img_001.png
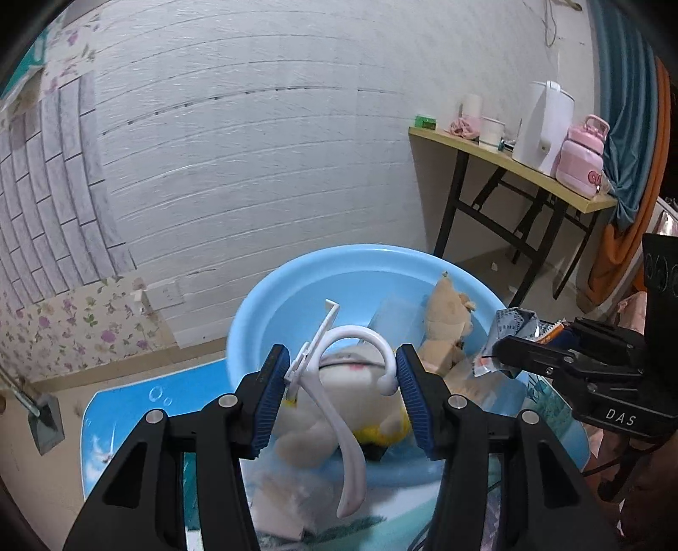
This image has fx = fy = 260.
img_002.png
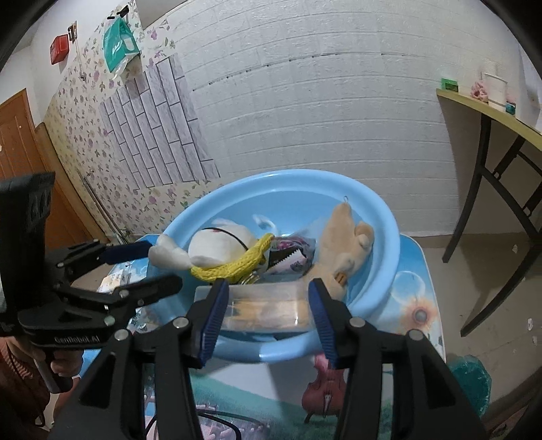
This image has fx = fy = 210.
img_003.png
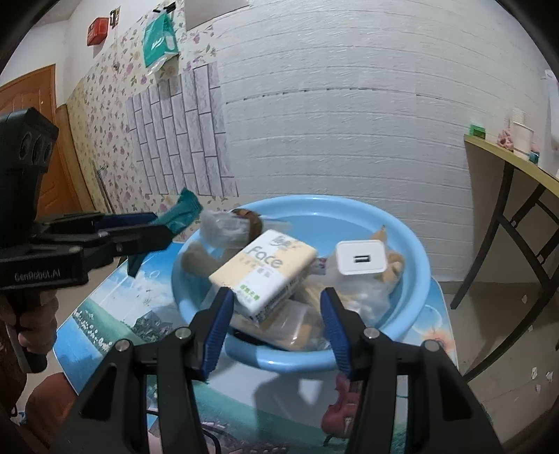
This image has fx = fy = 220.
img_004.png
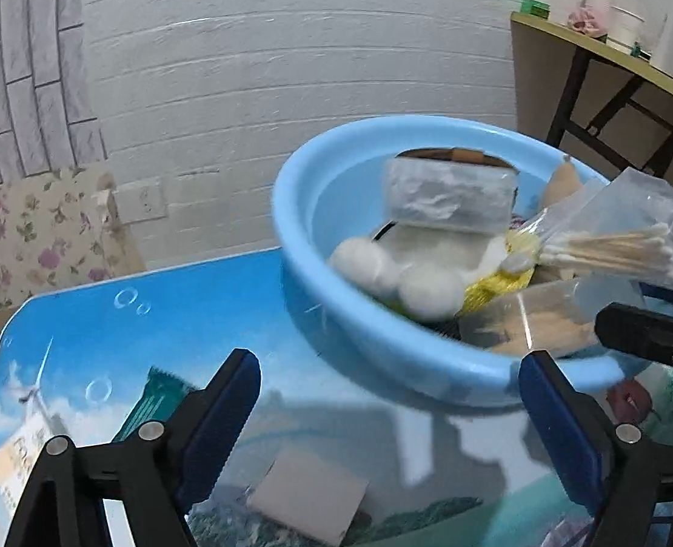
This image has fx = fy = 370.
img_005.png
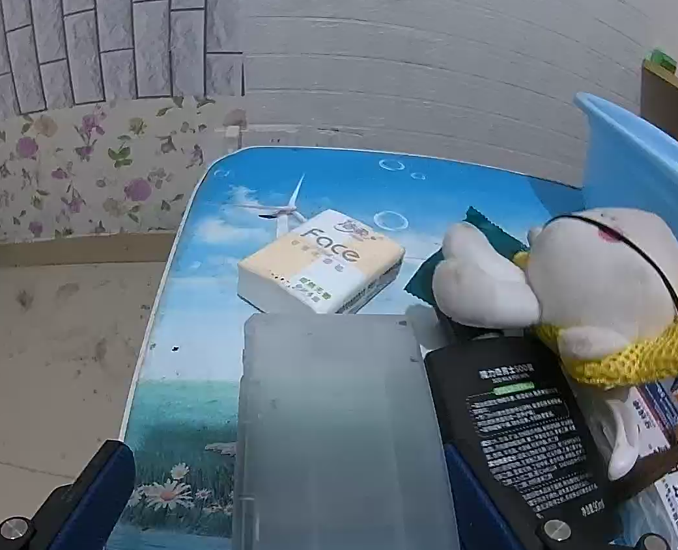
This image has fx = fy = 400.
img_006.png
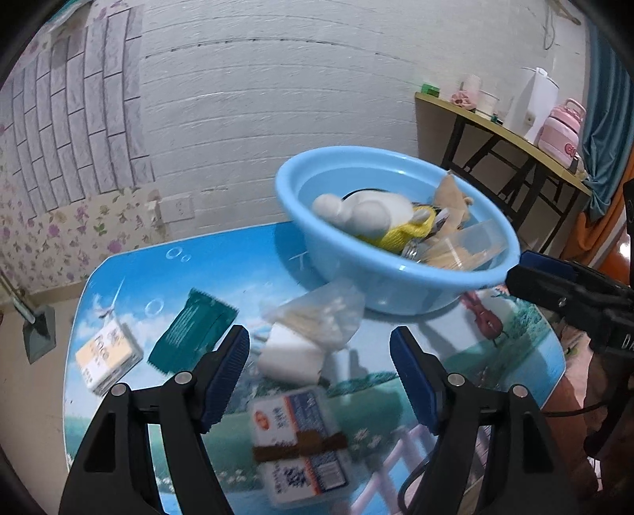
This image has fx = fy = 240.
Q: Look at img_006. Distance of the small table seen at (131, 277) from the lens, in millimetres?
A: 224 mm
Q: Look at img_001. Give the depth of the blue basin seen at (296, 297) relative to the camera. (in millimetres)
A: 272 mm
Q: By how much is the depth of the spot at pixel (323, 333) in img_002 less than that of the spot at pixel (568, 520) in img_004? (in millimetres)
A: 61 mm
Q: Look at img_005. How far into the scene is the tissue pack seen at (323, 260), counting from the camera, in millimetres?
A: 168 mm
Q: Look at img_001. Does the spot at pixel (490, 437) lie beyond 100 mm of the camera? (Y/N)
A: N
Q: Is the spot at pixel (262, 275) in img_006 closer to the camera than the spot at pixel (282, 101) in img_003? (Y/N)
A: Y
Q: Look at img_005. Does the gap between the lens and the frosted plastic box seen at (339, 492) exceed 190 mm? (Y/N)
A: N
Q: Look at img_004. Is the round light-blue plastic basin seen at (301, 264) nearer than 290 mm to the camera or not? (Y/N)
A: Y
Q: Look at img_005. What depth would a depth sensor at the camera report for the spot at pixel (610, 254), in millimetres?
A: 113 mm
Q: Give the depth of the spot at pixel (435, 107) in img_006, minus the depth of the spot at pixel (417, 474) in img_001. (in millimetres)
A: 608 mm
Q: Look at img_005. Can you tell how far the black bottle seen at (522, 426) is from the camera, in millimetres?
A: 116 mm
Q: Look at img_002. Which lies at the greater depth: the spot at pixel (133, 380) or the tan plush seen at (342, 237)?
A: The tan plush seen at (342, 237)
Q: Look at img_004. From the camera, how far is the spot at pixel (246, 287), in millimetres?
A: 273 mm
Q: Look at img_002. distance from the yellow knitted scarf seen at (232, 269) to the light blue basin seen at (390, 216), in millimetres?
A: 149 mm
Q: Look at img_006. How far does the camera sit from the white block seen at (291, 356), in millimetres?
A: 161 mm
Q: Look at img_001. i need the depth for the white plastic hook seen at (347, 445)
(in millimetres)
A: 98 mm
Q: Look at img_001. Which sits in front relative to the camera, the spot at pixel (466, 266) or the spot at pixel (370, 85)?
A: The spot at pixel (370, 85)
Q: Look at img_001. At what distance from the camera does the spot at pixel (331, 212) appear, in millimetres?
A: 789 mm
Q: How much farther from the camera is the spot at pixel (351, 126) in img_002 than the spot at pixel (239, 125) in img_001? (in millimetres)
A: 86 mm
